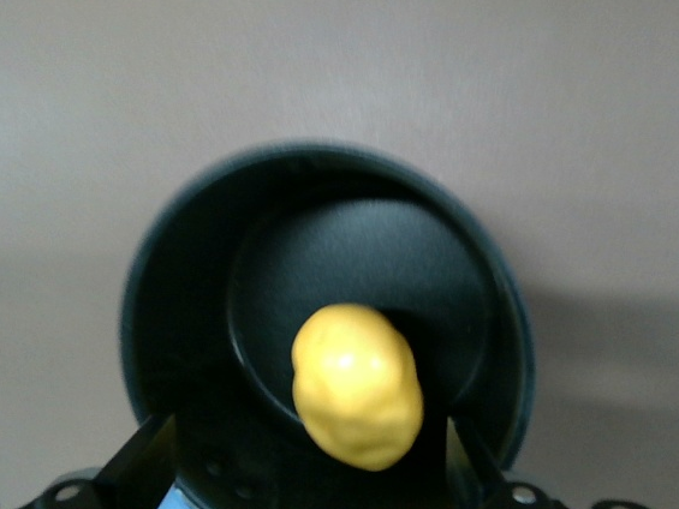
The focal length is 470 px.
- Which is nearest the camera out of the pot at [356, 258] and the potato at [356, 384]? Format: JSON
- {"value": "potato"}
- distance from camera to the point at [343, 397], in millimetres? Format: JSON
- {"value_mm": 210}
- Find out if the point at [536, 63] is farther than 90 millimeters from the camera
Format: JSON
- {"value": true}
